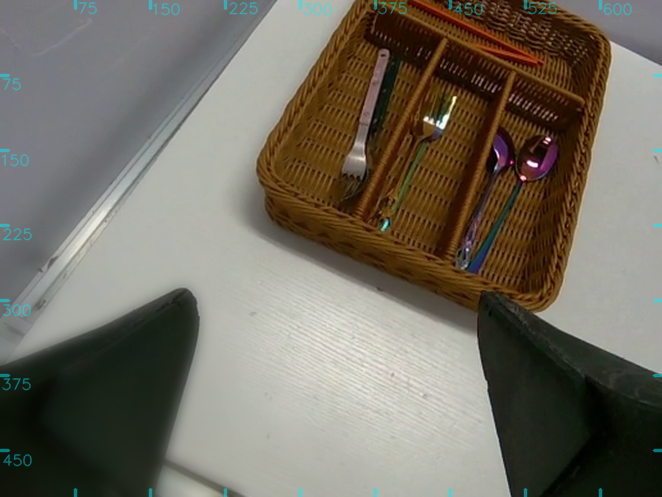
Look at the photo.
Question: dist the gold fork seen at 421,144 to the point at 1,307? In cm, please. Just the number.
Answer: 42.4

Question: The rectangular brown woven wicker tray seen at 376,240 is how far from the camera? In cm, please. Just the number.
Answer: 42.7

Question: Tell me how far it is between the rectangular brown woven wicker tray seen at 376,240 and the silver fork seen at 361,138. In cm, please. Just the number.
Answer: 14.5

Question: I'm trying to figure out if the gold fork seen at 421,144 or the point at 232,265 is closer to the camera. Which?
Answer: point at 232,265

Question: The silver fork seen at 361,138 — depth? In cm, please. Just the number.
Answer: 52.3

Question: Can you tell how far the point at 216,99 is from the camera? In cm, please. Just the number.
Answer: 53.2

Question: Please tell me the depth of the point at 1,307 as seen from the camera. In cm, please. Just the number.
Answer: 43.6

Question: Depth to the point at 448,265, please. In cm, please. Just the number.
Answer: 42.9

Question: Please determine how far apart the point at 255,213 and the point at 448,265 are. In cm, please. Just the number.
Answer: 18.8

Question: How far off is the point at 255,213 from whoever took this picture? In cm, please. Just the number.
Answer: 48.8

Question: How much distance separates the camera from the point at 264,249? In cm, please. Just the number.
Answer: 47.5

